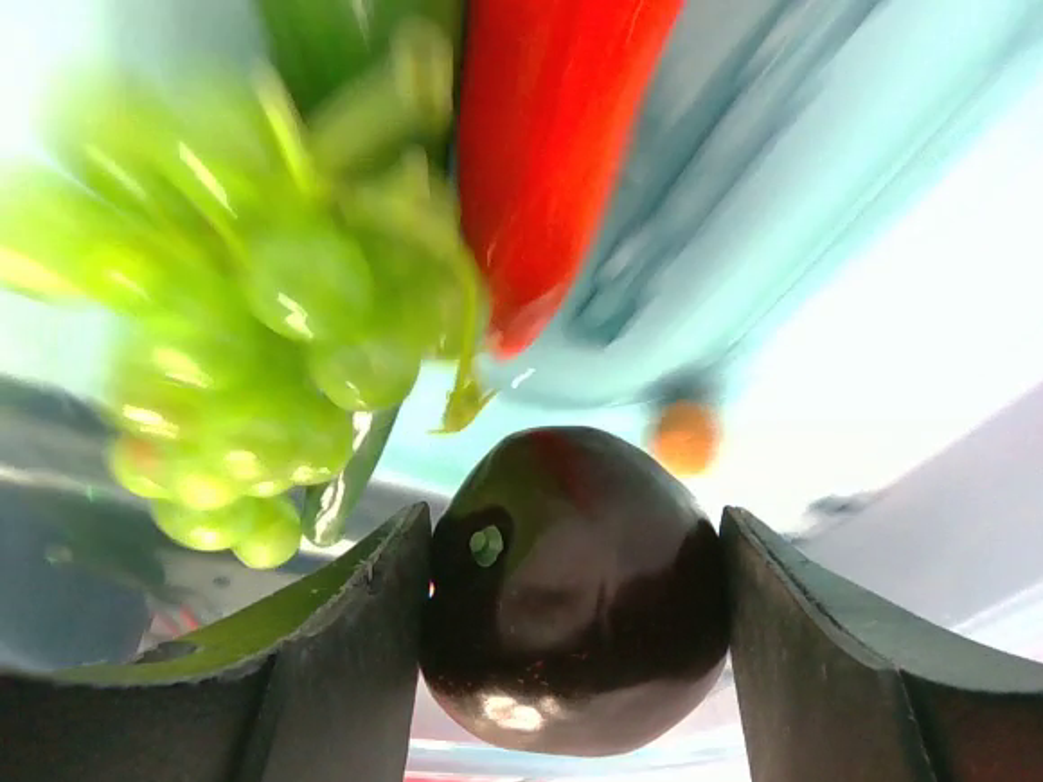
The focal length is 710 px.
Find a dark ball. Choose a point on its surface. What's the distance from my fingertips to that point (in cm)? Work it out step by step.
Where the fingertips would meet: pixel (578, 516), depth ≈ 14.9 cm
Dark ball: pixel (576, 621), depth ≈ 12.4 cm
Forward = object depth − fingertip depth = 12.4 − 14.9 = -2.5 cm
Right of the fingertips ≈ 0.0 cm
Down from the fingertips ≈ 1.6 cm
Distance = √(forward² + right² + down²) = √((-2.5)² + 0.0² + 1.6²) = 3.0 cm
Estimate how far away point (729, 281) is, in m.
0.180
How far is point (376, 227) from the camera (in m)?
0.108
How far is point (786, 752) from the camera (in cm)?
10.3
